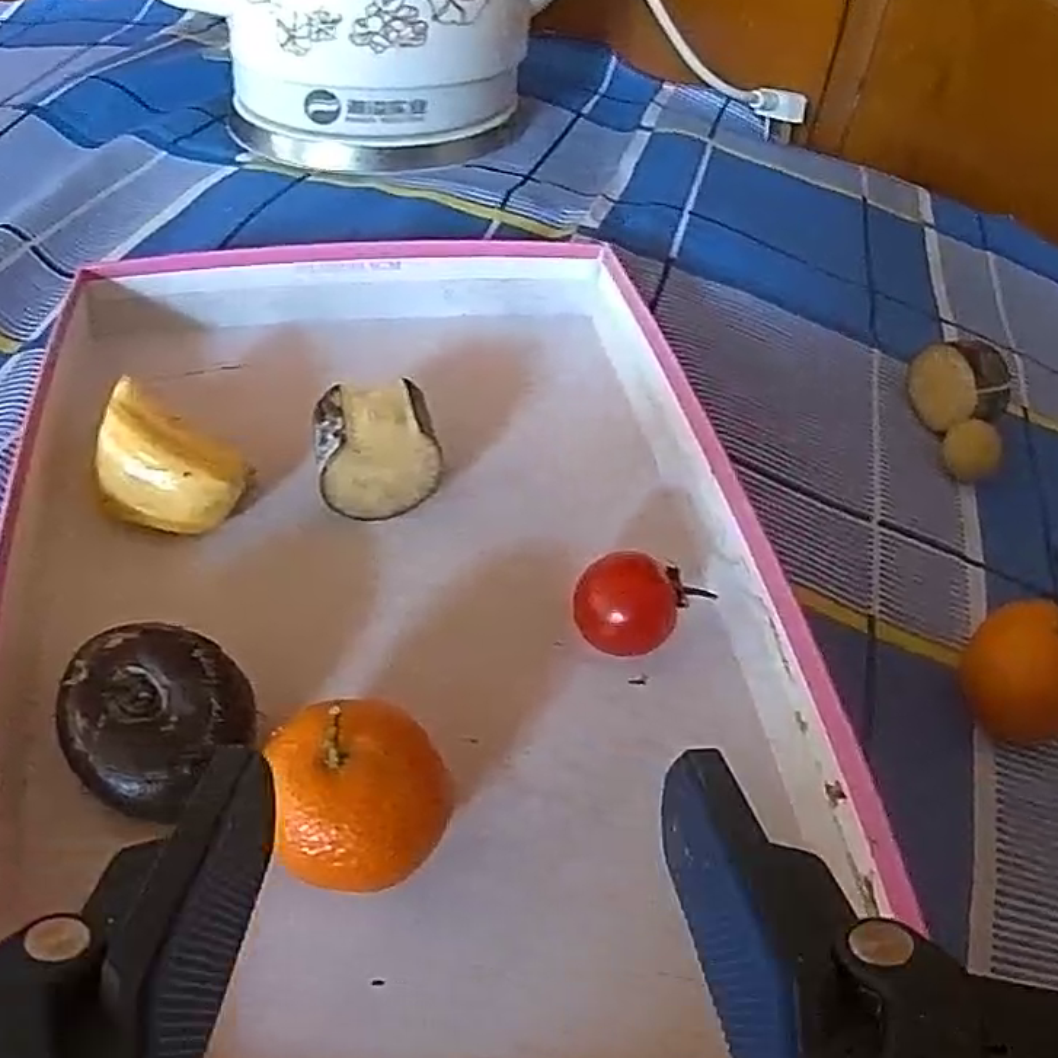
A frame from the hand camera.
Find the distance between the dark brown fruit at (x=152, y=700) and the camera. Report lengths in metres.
0.179 metres
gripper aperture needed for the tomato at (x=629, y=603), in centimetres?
2.7 centimetres
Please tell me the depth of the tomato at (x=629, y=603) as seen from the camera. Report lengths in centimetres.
21.2 centimetres
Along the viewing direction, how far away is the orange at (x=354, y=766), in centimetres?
16.2 centimetres
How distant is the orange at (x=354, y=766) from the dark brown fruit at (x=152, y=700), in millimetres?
49 millimetres
